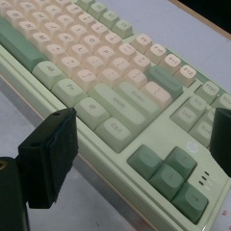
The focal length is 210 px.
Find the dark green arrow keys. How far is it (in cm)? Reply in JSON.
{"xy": [169, 173], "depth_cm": 13.5}
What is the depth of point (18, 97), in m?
0.170
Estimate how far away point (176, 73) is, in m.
0.204
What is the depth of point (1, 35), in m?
0.171
